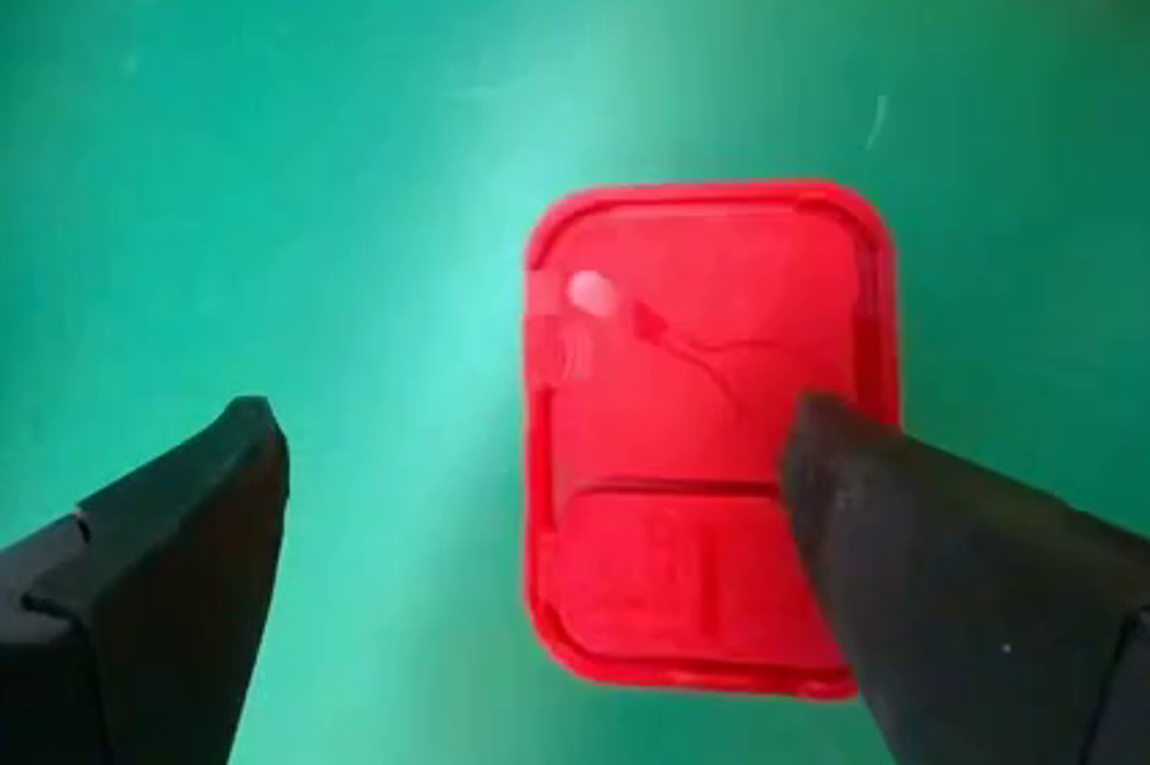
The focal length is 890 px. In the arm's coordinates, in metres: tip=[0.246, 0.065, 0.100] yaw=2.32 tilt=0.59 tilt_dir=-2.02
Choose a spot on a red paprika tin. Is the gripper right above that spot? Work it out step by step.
Red paprika tin: pixel (714, 433)
Going straight down, the gripper lands at: (542, 445)
Error right in the picture ≈ 0.022 m
Error up in the picture ≈ 0.001 m
Picture right, in the arm's axes = (cos(yaw), sin(yaw)) = (cos(2.32), sin(2.32)) = (-0.681, 0.732)
Picture up, in the arm's axes = (-sin(yaw), cos(yaw)) = (-0.732, -0.681)
Move = error right × picture right + error up × picture up = 0.022 × (-0.681, 0.732) + 0.001 × (-0.732, -0.681) = (-0.016, 0.015) m
Target = tip + move = (0.246, 0.065) + (-0.016, 0.015) = (0.230, 0.080) m
Length of the move = √((-0.016)² + 0.015²) = 0.022 m
Lined up (within 0.02 m)? 0.022 ≥ 0.02, so no
